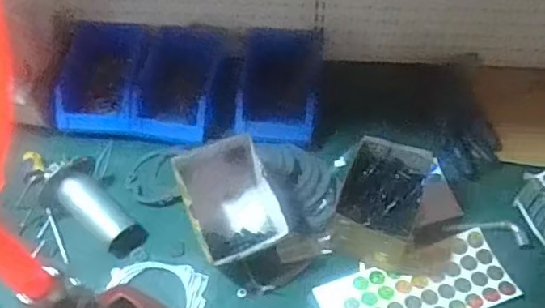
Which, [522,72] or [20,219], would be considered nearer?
[20,219]

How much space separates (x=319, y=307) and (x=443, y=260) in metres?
0.180

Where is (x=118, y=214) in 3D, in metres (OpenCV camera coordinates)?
(-0.212, 0.083, 0.798)

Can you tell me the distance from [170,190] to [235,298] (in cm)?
19.3

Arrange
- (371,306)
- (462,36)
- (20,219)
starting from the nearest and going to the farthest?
(371,306) < (20,219) < (462,36)

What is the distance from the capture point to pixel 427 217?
2.636 feet

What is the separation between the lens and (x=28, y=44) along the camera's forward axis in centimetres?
82.0

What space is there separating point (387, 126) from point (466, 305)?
0.281m

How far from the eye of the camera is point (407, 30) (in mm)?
891

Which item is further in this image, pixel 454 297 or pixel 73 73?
pixel 73 73

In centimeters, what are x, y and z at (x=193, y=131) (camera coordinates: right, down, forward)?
(-11.8, -3.3, 86.7)

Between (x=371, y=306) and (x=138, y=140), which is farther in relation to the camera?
(x=138, y=140)

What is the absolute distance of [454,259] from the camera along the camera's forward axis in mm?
767

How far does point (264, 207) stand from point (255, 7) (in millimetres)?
310

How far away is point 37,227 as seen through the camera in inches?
32.53

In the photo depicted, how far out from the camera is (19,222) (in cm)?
81.0

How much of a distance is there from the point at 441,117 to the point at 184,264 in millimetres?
439

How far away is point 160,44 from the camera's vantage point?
2.877 feet

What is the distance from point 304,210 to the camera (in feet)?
2.597

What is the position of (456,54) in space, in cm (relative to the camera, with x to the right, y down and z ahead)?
(29.5, -15.9, 92.9)

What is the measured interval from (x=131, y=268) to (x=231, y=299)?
0.143m

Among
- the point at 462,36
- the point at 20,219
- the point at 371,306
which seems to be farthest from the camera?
the point at 462,36

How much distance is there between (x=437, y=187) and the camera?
32.59 inches
